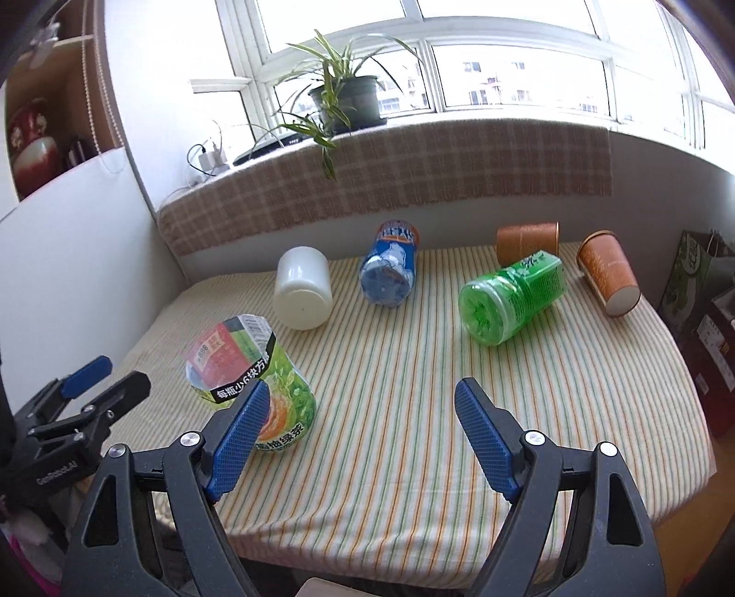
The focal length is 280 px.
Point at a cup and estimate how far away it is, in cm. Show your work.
Location: (302, 293)
Opposite edges: (274, 292), (330, 284)
Apparent span = sqrt((330 - 274)^2 + (292 - 284)^2) = 57 px
Actual span ≈ 6.5 cm
Depth = focal length * actual span / apparent span = 280 * 6.5 / 57 = 31.9 cm
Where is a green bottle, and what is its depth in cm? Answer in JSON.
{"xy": [501, 301], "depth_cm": 21.8}
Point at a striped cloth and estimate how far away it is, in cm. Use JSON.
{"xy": [384, 492], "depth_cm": 17.3}
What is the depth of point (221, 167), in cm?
63.6
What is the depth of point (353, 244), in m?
0.49
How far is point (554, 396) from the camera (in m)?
0.19
